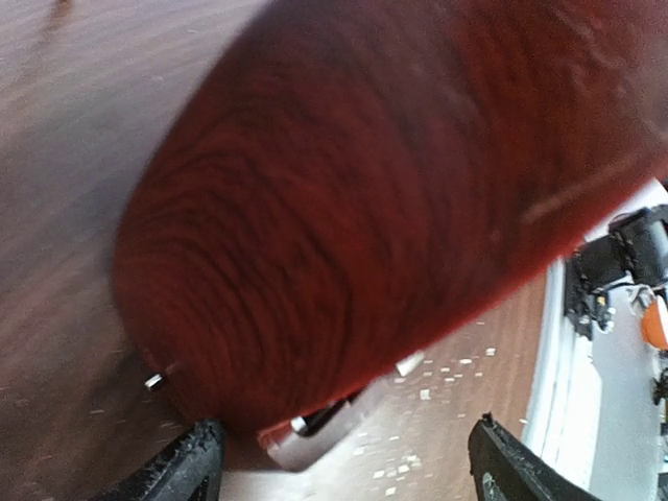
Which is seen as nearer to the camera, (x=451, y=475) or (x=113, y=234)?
(x=113, y=234)

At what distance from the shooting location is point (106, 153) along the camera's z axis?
151 millimetres

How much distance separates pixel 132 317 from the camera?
4.69 inches

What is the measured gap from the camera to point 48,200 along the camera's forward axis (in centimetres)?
12.6

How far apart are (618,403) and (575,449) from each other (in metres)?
0.17

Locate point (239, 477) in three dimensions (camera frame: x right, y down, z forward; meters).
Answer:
(-0.045, 0.094, 0.129)

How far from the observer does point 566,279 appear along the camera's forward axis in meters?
0.36

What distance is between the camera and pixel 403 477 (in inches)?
6.60

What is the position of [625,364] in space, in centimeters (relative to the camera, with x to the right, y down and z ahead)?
(43.8, 16.1, 40.9)

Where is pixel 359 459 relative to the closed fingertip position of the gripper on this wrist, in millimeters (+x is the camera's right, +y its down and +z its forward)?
(7, 49, 67)

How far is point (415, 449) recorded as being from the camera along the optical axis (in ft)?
0.59

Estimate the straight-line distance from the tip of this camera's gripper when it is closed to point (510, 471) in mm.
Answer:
47

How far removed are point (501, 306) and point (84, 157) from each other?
31.2 cm

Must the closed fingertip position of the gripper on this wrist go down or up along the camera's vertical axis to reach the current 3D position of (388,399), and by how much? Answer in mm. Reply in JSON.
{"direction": "down", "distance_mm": 24}

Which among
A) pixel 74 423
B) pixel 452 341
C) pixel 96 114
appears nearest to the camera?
pixel 74 423

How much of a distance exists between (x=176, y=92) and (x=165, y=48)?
0.05 metres

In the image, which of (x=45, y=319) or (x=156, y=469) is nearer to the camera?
(x=156, y=469)

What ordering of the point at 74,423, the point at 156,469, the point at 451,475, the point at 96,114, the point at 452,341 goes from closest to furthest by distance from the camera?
the point at 156,469, the point at 74,423, the point at 96,114, the point at 451,475, the point at 452,341

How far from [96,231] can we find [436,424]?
0.21m

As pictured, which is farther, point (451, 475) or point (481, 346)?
point (481, 346)

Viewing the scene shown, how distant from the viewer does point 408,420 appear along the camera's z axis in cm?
18.4

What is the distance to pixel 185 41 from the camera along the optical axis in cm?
20.9

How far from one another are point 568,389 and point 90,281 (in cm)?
39.3

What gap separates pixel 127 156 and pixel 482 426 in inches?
7.80

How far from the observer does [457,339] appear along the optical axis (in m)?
0.23

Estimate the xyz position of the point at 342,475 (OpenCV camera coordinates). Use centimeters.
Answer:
(-0.1, 10.6, 15.2)

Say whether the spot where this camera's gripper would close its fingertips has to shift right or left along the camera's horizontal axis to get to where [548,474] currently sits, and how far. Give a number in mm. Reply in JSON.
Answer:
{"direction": "right", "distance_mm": 44}
